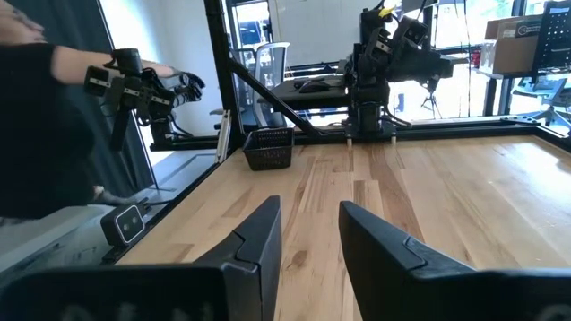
### Can you estimate how far the surface at (484, 251) is from the surface at (205, 42), in cm? Tell me briefly.
Just about 328.4 centimeters.

### Could you estimate how far the surface at (205, 42) is from the camera, in cm? Tell me briefly.
Looks like 311.6 centimeters.

### From where this photo was taken, how far away is the surface at (125, 101), in cm? Answer in a sentence.
It's roughly 52.5 centimeters from the lens.

### Are the camera and the surface at (96, 82) separated by more than 20 centimeters?
Yes.

### distance from camera to the surface at (484, 251), in cm? Answer in a sentence.
It's 33.2 centimeters away.

### checking depth order, the surface at (474, 91) or the surface at (280, 286) nearer the camera? Answer in a sentence.
The surface at (280, 286) is closest.

### Let me know the depth of the surface at (302, 41). Give it in cm. Tell me briefly.
Roughly 327.7 centimeters.

